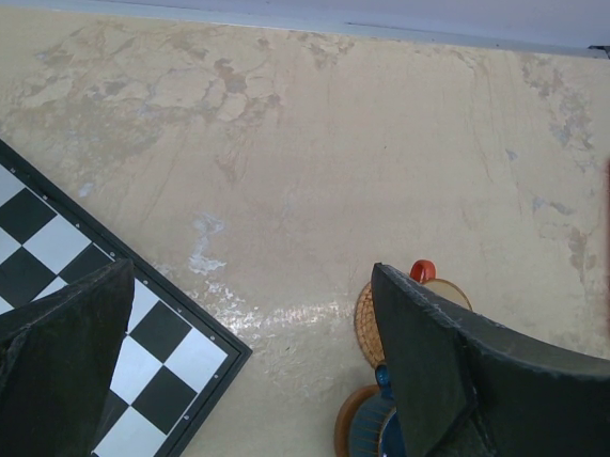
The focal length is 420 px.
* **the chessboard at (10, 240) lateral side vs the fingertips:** left
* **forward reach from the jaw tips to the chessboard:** 0.11m
